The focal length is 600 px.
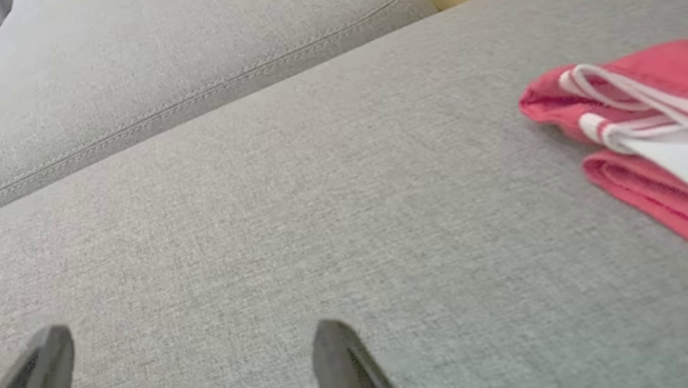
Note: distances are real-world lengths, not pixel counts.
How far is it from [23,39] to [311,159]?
29.01 inches

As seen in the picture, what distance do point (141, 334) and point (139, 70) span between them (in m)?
0.406

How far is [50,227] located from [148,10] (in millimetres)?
439

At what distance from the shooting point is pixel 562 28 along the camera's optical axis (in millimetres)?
312

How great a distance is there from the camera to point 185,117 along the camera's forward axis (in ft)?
1.698

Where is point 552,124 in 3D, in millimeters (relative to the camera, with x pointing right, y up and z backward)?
(70, 23, -237)

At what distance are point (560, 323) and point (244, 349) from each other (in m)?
0.082

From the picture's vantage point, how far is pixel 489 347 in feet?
0.522

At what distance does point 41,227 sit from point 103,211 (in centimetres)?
3.9

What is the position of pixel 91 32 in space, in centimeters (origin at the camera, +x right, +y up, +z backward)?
(-27.9, 18.5, -65.8)

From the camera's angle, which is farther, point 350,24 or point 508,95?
point 350,24

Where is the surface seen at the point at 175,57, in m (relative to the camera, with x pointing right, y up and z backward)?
(-0.150, 0.123, -0.542)

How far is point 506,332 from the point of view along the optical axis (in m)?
0.162

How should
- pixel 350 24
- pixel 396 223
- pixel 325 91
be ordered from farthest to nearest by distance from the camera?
pixel 350 24, pixel 325 91, pixel 396 223

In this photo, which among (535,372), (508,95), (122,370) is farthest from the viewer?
(508,95)

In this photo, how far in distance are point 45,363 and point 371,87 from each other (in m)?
0.246

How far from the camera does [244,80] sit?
526 millimetres

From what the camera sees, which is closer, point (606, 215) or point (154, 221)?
point (606, 215)

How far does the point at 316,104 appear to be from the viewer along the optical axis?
312 mm

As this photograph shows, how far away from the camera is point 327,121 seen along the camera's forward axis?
0.954 ft

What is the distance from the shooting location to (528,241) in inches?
7.45

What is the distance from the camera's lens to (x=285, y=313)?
7.15 inches

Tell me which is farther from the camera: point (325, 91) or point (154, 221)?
point (325, 91)
